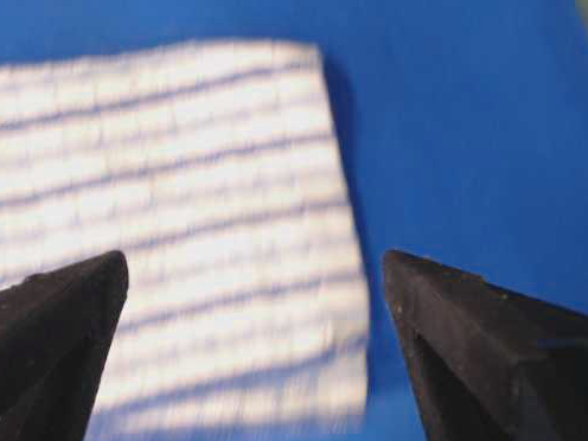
Give me the depth of the spot at pixel x=517, y=321. Give it in inches.
Around 4.1 inches.
What's the distance from my viewpoint to the spot at pixel x=12, y=145 (inches)?
Around 10.7 inches.
What distance separates the spot at pixel x=407, y=231 from the camera (inches)?
Around 11.2 inches.
What's the z-distance of the spot at pixel x=308, y=229 from the camera (inches)?
Around 11.0 inches.
Where along the depth axis is the spot at pixel x=307, y=53, counting from the camera (inches)?
Around 11.6 inches.
Not the pixel distance, the real one: how far is the spot at pixel x=307, y=53 from the spot at pixel x=517, y=321 (inches)?
Around 8.2 inches.
What's the camera's distance to the spot at pixel x=369, y=127 (inches)?
Around 11.7 inches.
What's the spatial distance between the spot at pixel x=146, y=94 and the spot at pixel x=12, y=145 (inches)?
Around 2.0 inches.
